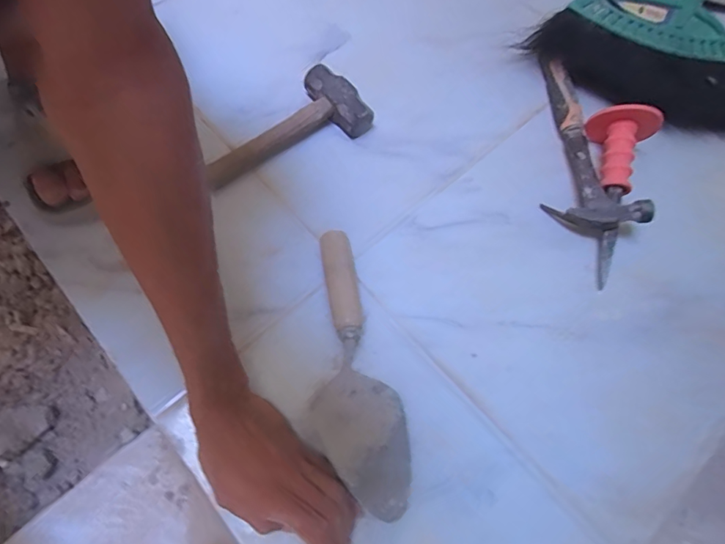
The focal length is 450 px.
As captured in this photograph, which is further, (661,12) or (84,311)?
(661,12)

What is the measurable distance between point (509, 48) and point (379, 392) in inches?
19.86

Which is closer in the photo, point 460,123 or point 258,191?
point 258,191

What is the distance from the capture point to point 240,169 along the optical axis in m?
0.54

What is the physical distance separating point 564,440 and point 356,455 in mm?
207

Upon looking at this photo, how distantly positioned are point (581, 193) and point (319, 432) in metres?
0.40

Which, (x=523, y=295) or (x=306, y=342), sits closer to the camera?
(x=306, y=342)

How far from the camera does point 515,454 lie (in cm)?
44.4

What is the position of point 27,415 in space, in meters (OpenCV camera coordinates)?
(-0.355, 0.152, 0.451)

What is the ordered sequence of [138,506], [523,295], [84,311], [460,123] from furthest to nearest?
[460,123], [523,295], [84,311], [138,506]

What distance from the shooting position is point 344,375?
0.45 metres

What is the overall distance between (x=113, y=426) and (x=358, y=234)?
0.34 meters

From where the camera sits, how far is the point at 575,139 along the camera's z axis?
1.919 ft

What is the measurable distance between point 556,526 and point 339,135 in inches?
18.98

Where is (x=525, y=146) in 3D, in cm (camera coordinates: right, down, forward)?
(20.4, -15.9, 58.9)

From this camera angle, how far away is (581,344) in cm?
49.9

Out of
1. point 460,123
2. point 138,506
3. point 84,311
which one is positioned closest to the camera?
point 138,506

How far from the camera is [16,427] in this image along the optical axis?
0.43 metres

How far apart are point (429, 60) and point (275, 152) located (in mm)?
306

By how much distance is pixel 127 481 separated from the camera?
1.369 feet

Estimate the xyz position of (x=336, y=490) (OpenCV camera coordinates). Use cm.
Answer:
(-2.3, 18.3, 37.7)

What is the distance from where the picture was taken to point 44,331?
1.643ft

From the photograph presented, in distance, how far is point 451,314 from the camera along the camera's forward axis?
0.50 m
